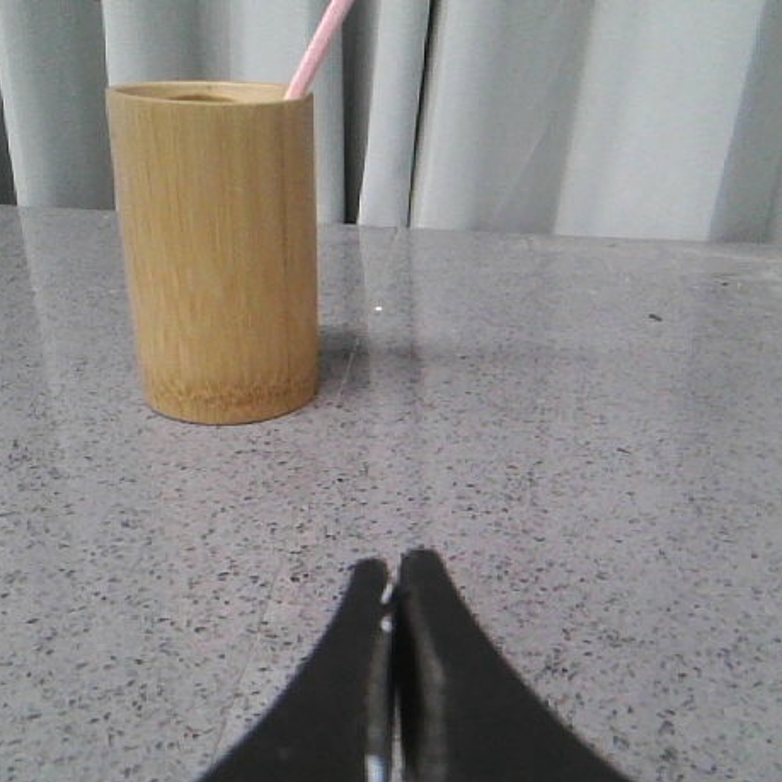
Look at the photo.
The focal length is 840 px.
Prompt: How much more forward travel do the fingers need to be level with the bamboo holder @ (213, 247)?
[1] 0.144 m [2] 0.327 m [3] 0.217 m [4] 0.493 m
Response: 3

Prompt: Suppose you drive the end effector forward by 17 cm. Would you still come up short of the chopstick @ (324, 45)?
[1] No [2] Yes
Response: 2

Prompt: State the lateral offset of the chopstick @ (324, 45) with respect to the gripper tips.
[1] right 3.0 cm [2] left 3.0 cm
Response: 2

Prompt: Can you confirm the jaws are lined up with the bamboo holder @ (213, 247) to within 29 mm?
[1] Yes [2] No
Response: 2

